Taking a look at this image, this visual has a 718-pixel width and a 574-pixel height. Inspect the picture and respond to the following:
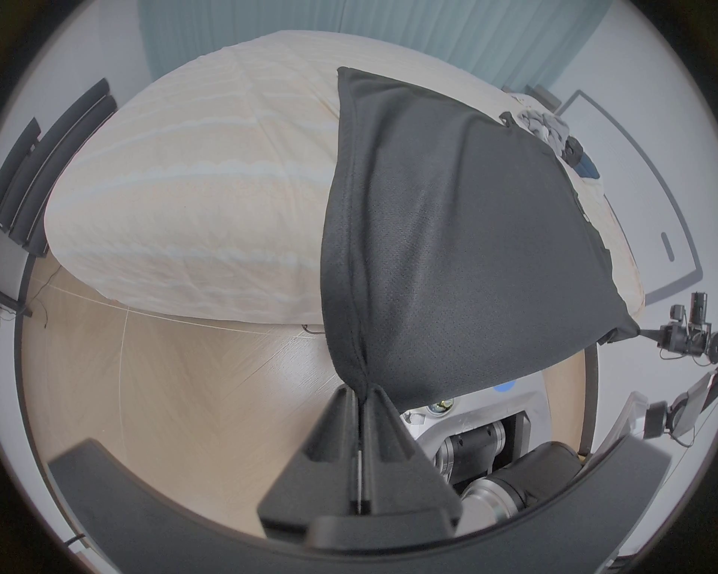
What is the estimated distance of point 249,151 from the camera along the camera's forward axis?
12.6 centimetres

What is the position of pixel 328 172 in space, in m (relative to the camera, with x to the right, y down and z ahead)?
(-0.023, -0.089, 0.136)

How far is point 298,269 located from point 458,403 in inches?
12.04

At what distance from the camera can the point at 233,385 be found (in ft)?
1.355

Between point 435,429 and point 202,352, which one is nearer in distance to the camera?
point 435,429

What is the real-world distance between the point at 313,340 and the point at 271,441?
0.293m

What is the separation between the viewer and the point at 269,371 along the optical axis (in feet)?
1.478

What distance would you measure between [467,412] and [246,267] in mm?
374

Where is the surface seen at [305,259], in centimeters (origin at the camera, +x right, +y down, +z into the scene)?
(-4.3, -2.3, 15.3)

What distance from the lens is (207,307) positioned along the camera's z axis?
0.253 metres

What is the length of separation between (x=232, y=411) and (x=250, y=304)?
37.3cm

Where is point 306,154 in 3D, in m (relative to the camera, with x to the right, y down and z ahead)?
(-0.043, -0.109, 0.136)

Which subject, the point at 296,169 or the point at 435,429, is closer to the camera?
the point at 296,169

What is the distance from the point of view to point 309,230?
134 mm

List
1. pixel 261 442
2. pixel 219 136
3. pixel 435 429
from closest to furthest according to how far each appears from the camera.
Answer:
pixel 219 136 < pixel 435 429 < pixel 261 442

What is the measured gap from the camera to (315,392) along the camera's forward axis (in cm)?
45.9

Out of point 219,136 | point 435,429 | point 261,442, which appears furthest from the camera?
point 261,442

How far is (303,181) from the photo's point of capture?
5.10 inches

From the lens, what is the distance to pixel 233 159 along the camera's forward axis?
4.79 inches

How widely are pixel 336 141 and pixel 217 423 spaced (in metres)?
0.633

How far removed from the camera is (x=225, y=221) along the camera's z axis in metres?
0.123

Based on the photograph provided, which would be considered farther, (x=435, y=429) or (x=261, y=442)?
(x=261, y=442)

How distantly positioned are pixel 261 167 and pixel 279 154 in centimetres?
1.9
